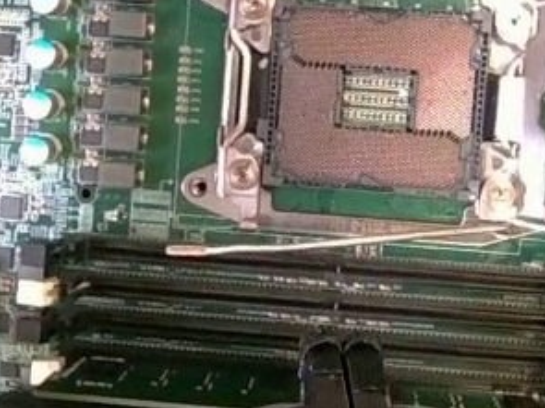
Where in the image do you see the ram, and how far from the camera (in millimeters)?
(145, 383), 190 millimeters

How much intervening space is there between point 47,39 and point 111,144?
1.32 inches

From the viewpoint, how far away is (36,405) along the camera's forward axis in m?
0.209

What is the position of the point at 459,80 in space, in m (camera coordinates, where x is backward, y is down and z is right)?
(-0.195, -0.034, 0.051)

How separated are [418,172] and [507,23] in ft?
0.154

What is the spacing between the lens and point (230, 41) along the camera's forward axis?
19.6cm

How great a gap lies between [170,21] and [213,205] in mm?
53

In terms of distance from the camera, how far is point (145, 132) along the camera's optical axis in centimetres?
20.2

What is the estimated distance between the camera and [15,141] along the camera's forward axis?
0.206 meters

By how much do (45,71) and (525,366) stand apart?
0.506 ft

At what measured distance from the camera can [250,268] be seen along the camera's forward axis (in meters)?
0.202

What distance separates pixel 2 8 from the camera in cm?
20.3

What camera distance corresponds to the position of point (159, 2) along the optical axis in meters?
0.199

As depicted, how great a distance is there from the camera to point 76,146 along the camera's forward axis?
0.205 meters

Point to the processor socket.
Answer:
(374, 96)

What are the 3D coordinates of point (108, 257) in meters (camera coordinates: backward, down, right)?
(-0.205, 0.015, -0.046)
